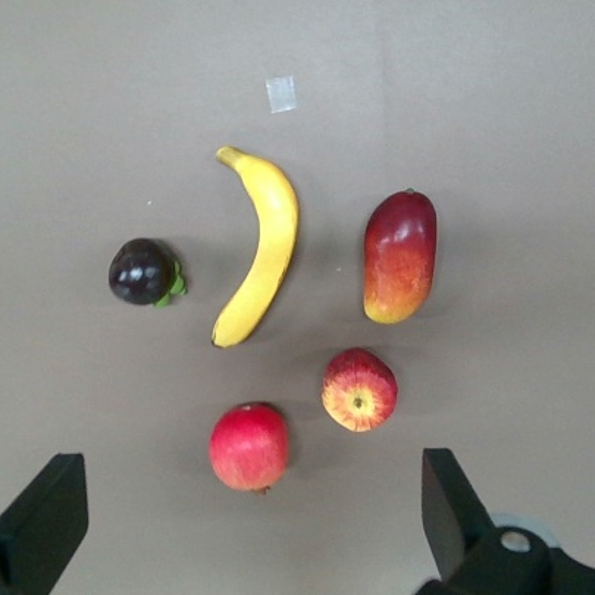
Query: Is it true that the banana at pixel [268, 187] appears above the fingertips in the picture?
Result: yes
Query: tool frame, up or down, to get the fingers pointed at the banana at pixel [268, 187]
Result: up
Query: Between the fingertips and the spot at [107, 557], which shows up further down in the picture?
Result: the spot at [107, 557]
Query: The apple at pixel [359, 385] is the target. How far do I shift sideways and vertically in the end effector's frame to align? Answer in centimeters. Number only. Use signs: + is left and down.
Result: (-6.8, 8.9)
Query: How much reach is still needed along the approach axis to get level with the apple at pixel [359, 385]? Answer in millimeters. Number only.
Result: 335
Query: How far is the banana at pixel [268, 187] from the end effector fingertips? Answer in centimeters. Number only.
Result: 35.9
